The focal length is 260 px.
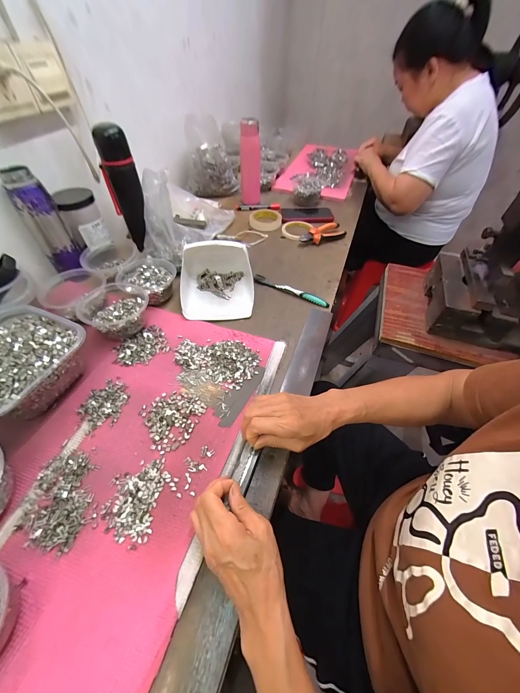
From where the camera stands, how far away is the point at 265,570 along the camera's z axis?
0.249 meters

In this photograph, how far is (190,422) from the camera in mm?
394

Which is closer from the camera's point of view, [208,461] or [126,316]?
[208,461]

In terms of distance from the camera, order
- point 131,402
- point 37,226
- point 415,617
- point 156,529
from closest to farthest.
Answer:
point 415,617 < point 156,529 < point 131,402 < point 37,226

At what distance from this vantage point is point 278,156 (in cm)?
109.6

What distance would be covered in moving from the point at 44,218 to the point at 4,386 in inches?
13.94

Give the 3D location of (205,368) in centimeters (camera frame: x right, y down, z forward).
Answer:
(-9.5, 3.8, 45.3)

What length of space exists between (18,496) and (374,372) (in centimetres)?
69.0

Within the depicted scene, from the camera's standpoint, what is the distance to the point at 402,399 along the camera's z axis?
371 mm

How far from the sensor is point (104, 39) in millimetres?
660

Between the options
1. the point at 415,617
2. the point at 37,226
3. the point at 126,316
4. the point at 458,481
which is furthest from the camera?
the point at 37,226

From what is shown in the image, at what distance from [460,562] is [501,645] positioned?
2.20 inches

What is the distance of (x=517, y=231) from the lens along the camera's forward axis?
45.5 cm

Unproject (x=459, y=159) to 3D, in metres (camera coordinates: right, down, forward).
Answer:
(0.607, -0.571, 0.800)

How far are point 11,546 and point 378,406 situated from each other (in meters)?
0.476

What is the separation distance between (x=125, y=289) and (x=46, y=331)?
15.7cm

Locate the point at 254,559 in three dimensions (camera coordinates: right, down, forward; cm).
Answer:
(-0.5, 20.4, 24.9)

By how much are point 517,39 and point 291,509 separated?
2.113 metres

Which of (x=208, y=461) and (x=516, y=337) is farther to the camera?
(x=516, y=337)

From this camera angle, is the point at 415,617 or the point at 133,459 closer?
the point at 415,617

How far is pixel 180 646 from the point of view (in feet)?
0.854

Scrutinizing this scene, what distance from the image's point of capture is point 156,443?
37.3cm

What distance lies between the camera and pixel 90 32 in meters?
0.628
